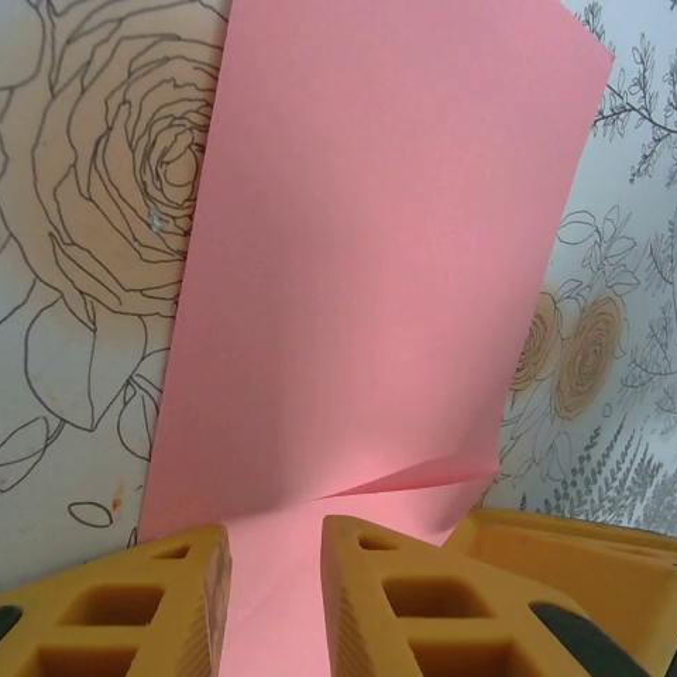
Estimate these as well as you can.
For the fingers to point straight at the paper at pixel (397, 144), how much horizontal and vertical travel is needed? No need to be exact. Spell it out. Right: two centimetres, then up: six centimetres
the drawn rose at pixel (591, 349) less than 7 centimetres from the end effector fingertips No
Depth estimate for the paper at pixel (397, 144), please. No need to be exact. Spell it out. Nine centimetres
